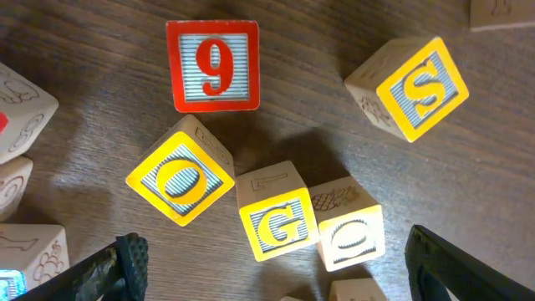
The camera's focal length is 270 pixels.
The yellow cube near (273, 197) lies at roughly 0.113 meters from the camera.
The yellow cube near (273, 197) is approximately 0.030 meters in width.
